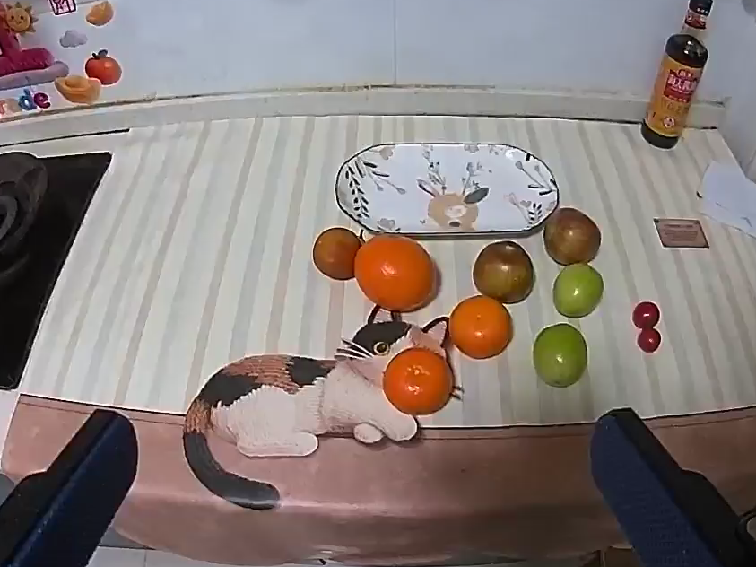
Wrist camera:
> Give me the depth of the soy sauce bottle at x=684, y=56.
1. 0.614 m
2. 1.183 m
1. 0.614 m
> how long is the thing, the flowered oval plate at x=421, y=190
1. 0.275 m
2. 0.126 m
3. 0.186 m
1. 0.275 m
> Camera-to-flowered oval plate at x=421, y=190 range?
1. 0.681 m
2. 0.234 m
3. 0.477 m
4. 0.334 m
1. 0.681 m
